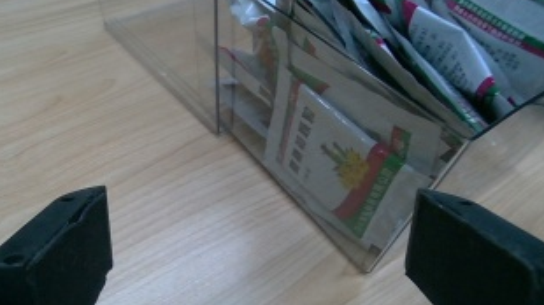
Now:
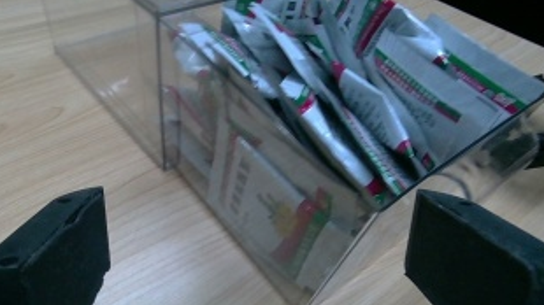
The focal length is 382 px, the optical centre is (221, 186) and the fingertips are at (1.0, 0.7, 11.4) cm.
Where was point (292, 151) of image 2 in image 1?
[364, 89]
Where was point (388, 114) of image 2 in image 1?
[469, 51]
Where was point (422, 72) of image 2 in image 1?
[505, 7]
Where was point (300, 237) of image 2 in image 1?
[370, 186]
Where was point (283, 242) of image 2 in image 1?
[349, 195]
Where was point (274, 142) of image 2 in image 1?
[343, 84]
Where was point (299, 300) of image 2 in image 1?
[364, 260]
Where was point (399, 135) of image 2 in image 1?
[481, 73]
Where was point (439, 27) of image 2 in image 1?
out of view
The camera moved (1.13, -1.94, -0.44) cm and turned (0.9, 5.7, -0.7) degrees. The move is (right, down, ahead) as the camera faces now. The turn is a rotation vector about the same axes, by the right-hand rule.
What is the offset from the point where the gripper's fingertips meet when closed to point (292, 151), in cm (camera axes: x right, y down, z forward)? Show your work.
In image 1: (364, 89)
Lens distortion: small
Without the rotation = (364, 89) rotated by (-0.9, -5.7, 0.7) degrees = (323, 100)
Disparity in y = 100 - 151 = -51 px
Pixels from centre = 100 - 186 = -86 px
Depth = (focal length · move down - pixels from centre · move ahead) / disparity = (382 · (-1.94) - (-86) · (-0.44)) / (-51) = (-741.08 - 37.84) / (-51) = -778.92 / (-51) = 15.3 cm
Right of the camera = (x - centre x) · depth / focal length = (292 - 221) · 15.3 / 382 = 2.8 cm
Down from the camera = (y - centre y) · depth / focal length = (151 - 186) · 15.3 / 382 = -1.4 cm
From the fingertips = (right, down, depth) - fingertips = (2.8, -1.4, 15.3) - (1.0, 0.7, 11.4) = (1.8, -2.1, 3.9) cm
Is that point where the fingertips would close? no
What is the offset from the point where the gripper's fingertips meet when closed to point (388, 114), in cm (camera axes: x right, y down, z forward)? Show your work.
In image 1: (469, 51)
Lens distortion: small
Without the rotation = (469, 51) rotated by (-0.9, -5.7, 0.7) degrees = (418, 68)
Disparity in y = 68 - 114 = -46 px
Pixels from centre = 68 - 186 = -118 px
Depth = (focal length · move down - pixels from centre · move ahead) / disparity = (382 · (-1.94) - (-118) · (-0.44)) / (-46) = (-741.08 - 51.92) / (-46) = -793 / (-46) = 17.2 cm
Right of the camera = (x - centre x) · depth / focal length = (388 - 221) · 17.2 / 382 = 7.5 cm
Down from the camera = (y - centre y) · depth / focal length = (114 - 186) · 17.2 / 382 = -3.2 cm
From the fingertips = (right, down, depth) - fingertips = (7.5, -3.2, 17.2) - (1.0, 0.7, 11.4) = (6.5, -3.9, 5.8) cm
Is that point where the fingertips would close? no
